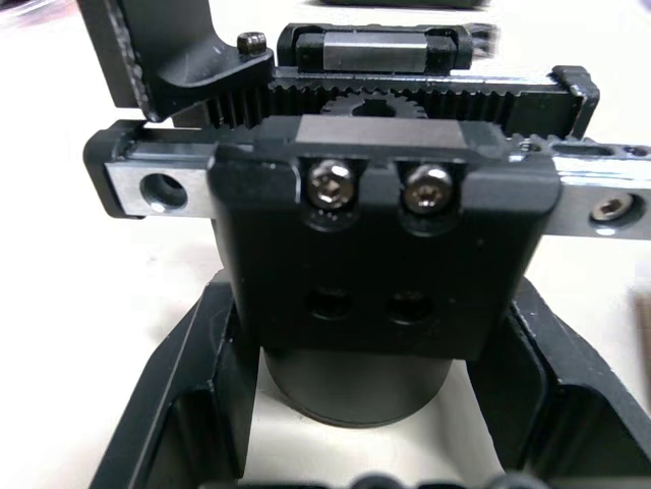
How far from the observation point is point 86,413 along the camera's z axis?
0.089 meters

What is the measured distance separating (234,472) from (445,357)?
3.9 centimetres

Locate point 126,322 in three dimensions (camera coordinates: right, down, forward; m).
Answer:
(-0.053, 0.022, 0.108)

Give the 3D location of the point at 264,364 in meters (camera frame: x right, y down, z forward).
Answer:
(-0.014, 0.030, 0.097)

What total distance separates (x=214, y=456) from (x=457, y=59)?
7.7cm

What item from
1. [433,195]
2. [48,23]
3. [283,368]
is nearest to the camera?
[433,195]

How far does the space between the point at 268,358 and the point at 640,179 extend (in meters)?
0.068

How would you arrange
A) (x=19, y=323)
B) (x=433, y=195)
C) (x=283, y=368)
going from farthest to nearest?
(x=19, y=323) > (x=283, y=368) > (x=433, y=195)

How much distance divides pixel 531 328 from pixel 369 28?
5.8 centimetres

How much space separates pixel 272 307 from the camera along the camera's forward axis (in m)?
0.057

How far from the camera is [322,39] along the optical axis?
0.223 ft

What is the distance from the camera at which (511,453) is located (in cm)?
6.6

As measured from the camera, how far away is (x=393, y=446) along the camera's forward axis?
0.274 feet

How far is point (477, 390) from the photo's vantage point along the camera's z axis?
0.075 m

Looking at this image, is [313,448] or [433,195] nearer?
[433,195]

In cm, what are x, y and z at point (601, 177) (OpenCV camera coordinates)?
(3.9, -0.9, 5.5)

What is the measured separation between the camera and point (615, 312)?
10.9 centimetres

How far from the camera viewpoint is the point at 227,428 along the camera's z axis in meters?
0.061

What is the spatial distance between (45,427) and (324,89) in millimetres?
93

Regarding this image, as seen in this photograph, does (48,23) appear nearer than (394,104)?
No

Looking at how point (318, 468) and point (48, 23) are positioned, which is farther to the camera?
point (48, 23)

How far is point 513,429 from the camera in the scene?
0.214 ft
